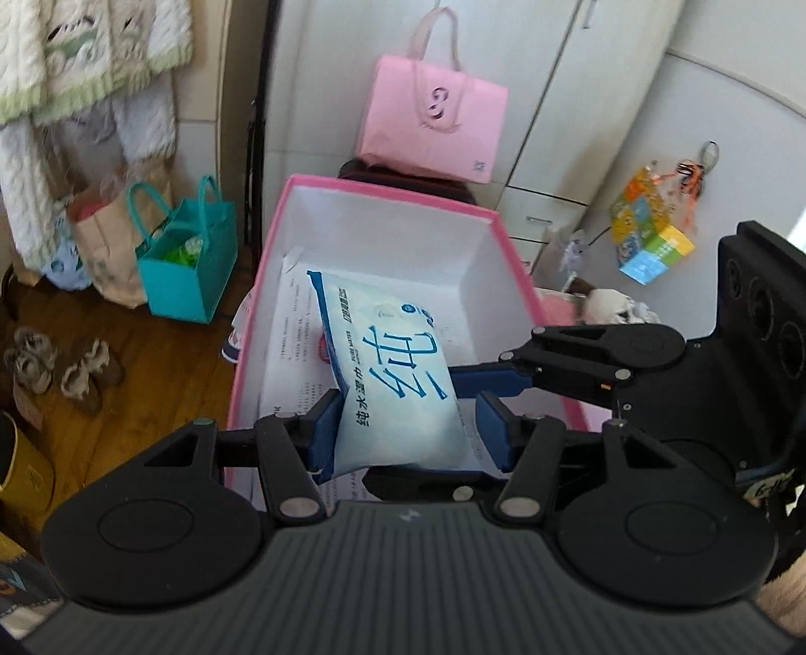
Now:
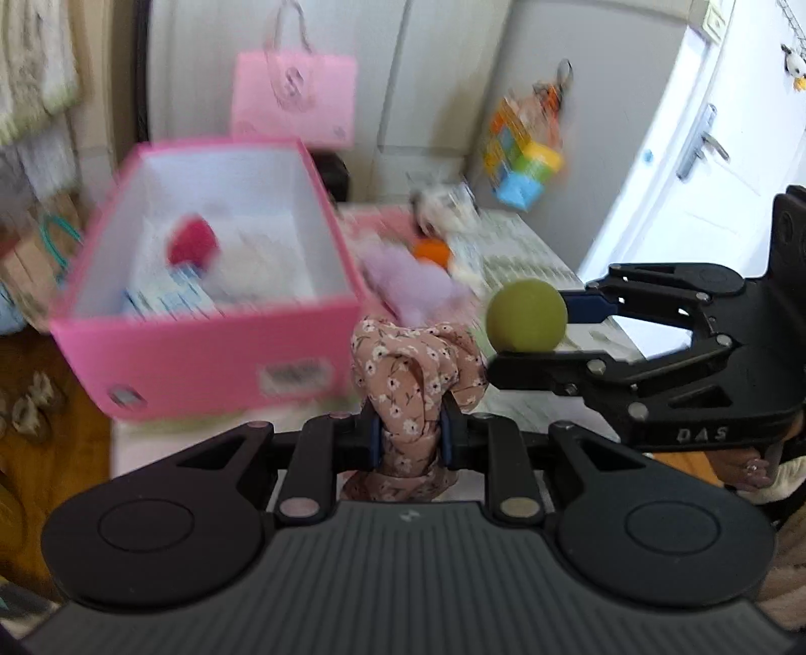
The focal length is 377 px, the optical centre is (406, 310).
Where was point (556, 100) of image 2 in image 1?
[698, 183]
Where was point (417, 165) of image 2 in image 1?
[539, 210]
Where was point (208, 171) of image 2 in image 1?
[375, 220]
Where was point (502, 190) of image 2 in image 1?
[628, 264]
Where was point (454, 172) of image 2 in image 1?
[573, 223]
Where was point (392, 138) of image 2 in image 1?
[520, 177]
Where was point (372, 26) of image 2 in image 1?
[525, 57]
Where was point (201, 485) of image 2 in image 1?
on the gripper
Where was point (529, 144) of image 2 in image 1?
[667, 227]
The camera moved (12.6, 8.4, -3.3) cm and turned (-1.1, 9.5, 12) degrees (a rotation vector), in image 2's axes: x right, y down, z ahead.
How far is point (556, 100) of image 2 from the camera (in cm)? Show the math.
In image 1: (698, 183)
Lens distortion: too large to triangulate
Depth ≈ 80.3 cm
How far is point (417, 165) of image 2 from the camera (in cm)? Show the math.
In image 1: (539, 210)
Lens distortion: too large to triangulate
Depth ≈ 122.1 cm
